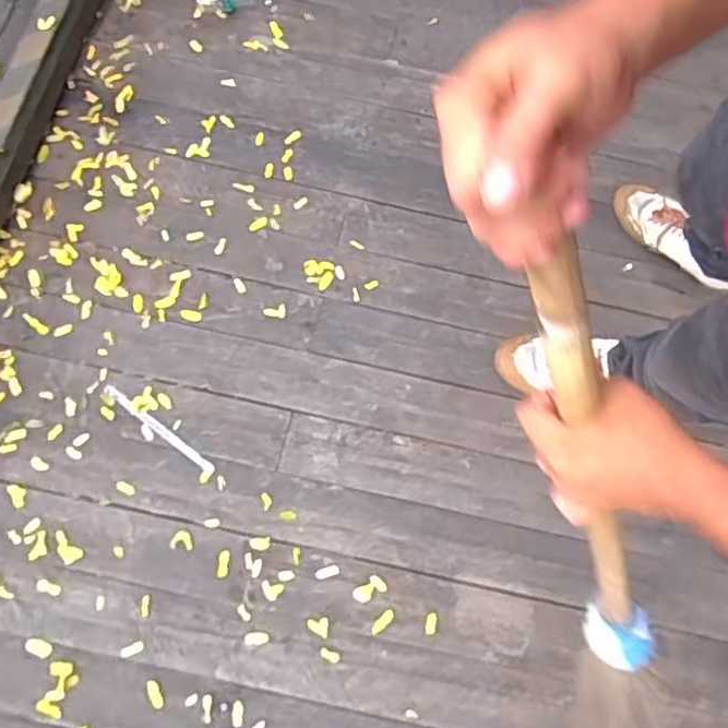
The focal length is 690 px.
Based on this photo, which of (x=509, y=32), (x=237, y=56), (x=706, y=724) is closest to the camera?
(x=509, y=32)

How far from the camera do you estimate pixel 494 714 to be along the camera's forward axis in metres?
1.188

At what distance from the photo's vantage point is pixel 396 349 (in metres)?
1.256

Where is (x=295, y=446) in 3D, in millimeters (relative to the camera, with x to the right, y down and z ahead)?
(-109, 123, 1252)

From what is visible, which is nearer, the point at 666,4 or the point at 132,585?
the point at 666,4

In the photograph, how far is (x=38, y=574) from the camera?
1267 mm

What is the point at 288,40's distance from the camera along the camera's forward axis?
1321 mm

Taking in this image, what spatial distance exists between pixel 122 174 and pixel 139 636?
0.786 meters

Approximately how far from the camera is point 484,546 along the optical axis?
1.213 m

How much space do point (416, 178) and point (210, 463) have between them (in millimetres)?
618

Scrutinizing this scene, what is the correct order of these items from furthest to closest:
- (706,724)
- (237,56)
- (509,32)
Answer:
(237,56) → (706,724) → (509,32)

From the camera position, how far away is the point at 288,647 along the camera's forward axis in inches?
48.26

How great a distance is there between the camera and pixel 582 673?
3.861 ft

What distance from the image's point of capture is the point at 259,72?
4.360 ft

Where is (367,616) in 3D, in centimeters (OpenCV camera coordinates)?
(1.5, 37.8, 121.6)

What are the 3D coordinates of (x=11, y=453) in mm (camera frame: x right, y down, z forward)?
(-580, 126, 1283)

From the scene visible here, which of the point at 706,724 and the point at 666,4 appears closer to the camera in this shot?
the point at 666,4

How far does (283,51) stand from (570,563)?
1.083 m

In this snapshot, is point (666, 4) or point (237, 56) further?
point (237, 56)

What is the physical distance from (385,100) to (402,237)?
0.910 feet

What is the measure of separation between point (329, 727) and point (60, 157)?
3.574ft

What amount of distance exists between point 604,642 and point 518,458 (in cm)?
40.2

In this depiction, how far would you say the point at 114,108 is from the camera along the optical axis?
1.337 m
